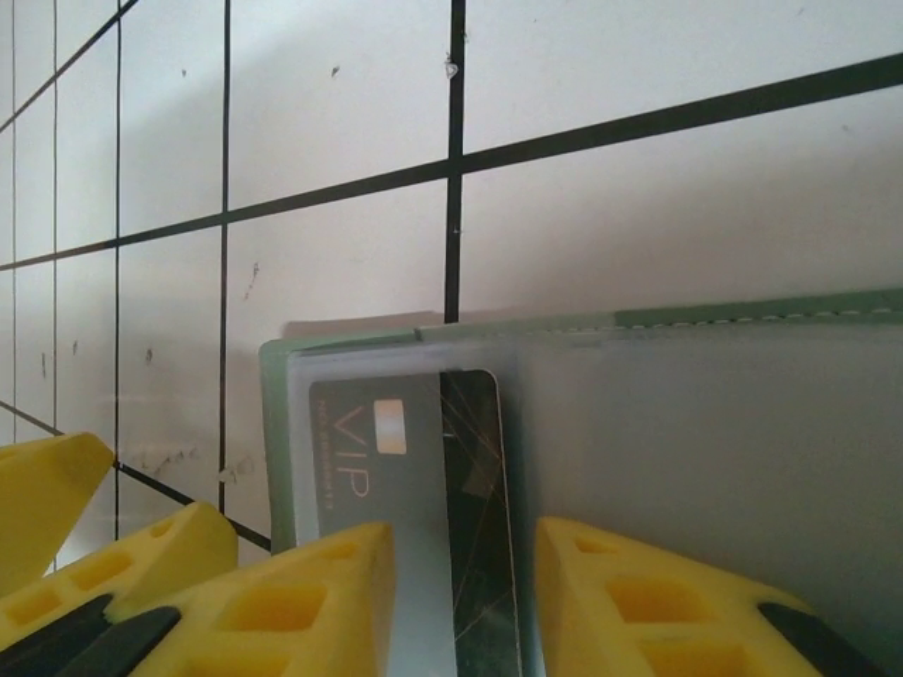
Q: How far to the left or right of where the gripper is pointing is the flat sage-green card holder @ (734, 450)? Use cm. Digits only. Count right as positive.
A: 3.9
